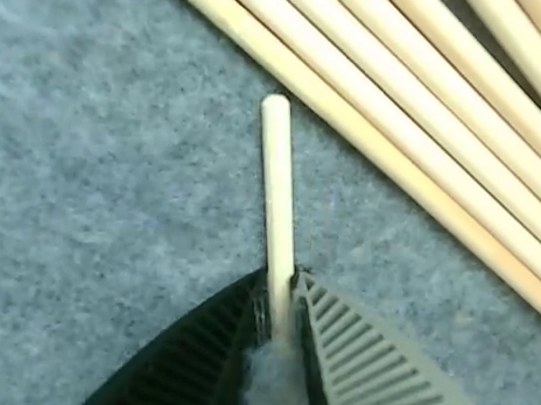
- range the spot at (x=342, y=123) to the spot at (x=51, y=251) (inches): 2.7
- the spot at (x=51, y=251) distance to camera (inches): 4.7
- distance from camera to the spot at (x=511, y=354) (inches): 4.9
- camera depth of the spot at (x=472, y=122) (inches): 3.9
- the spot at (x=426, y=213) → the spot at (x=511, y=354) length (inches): 1.7
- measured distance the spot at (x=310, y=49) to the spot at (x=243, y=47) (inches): 0.5
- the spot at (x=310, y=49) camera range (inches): 3.7
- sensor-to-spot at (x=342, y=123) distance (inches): 3.9
